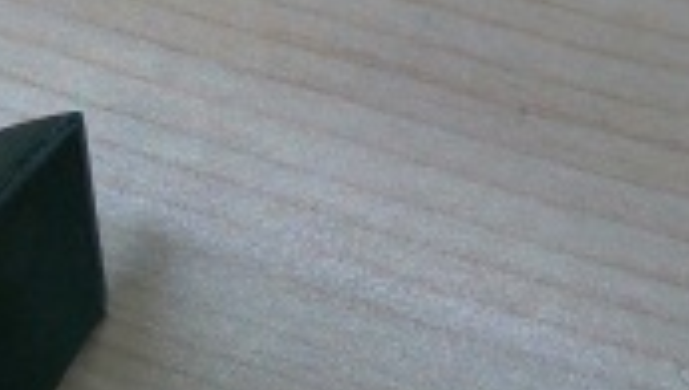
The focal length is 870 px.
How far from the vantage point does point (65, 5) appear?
11.5 cm

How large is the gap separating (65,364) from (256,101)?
4.0 cm

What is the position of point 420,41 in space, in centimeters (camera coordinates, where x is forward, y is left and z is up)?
(10.8, -1.0, 1.9)

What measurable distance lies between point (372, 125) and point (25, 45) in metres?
0.05

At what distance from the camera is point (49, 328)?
0.255 feet

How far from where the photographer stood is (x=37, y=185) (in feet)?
0.24

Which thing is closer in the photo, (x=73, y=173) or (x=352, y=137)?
(x=73, y=173)

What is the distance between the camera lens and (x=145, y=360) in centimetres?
9.8

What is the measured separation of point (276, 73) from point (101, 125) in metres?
0.02

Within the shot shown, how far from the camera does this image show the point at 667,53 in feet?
0.34

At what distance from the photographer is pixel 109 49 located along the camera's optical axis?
0.11 m

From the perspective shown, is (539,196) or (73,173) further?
(539,196)

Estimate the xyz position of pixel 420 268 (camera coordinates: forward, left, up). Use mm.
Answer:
(98, -9, -8)

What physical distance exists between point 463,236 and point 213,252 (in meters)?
0.03

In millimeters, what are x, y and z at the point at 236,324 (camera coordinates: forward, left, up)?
(98, 11, -14)

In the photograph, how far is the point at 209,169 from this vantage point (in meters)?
0.10

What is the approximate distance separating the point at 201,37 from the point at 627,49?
54 millimetres

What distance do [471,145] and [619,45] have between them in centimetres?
2.3

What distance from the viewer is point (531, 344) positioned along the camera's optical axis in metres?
0.09

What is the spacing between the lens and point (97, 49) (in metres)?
0.11
